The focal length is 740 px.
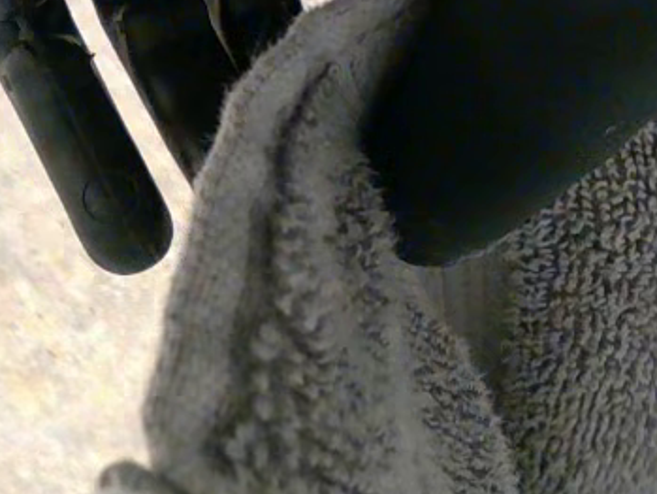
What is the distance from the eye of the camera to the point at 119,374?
0.655 meters

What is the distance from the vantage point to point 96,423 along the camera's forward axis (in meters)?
0.648

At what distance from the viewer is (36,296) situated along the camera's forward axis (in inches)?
25.10

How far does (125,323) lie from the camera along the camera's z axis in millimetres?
658

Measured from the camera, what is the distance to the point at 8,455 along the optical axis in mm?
628

